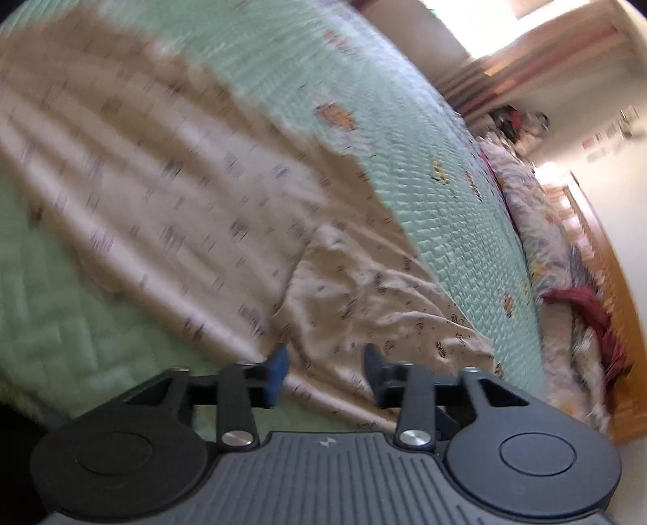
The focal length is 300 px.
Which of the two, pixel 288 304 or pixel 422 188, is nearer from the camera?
pixel 288 304

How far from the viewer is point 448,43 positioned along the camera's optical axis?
5.554ft

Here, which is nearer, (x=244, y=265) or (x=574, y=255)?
(x=244, y=265)

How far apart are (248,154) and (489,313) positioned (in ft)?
1.542

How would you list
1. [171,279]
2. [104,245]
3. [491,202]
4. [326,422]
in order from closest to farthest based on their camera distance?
[104,245] → [171,279] → [326,422] → [491,202]

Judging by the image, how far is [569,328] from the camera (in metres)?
0.793

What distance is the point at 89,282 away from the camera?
11.8cm

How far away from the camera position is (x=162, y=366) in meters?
0.135

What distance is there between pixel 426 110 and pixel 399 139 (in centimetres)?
47.7

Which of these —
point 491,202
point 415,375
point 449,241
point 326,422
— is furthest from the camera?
point 491,202

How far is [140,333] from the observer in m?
0.132

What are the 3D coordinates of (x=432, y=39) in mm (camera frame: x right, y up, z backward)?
(819, 1884, -1703)

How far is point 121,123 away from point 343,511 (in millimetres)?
218

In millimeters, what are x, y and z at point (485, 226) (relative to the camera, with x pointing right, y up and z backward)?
(413, 140, -709)

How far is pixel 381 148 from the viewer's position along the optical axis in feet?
1.374

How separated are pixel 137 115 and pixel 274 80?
0.674ft

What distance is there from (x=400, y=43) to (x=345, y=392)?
8.386ft

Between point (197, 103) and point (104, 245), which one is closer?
point (104, 245)

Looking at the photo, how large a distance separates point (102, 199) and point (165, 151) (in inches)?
2.24

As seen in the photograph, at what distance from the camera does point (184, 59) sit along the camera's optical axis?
7.28 inches

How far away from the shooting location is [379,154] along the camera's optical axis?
1.309 ft

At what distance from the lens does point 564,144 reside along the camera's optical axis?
1.726 metres

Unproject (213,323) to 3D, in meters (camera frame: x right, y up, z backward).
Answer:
(-0.063, -0.024, -0.158)
